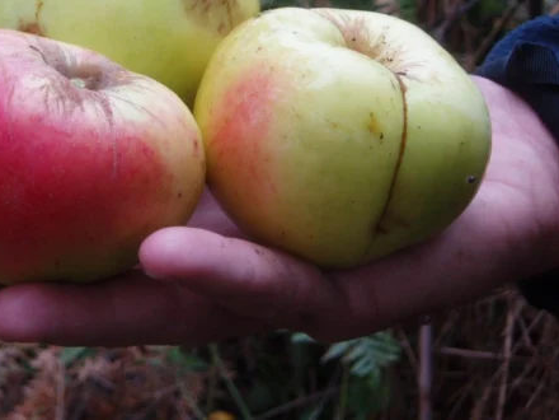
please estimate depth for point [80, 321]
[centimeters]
36.2cm.
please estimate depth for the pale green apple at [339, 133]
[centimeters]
35.7cm.
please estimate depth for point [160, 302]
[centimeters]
37.8cm.
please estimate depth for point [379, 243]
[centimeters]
37.5cm.
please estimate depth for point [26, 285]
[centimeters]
36.0cm.
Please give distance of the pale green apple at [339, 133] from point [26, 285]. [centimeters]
9.8cm.
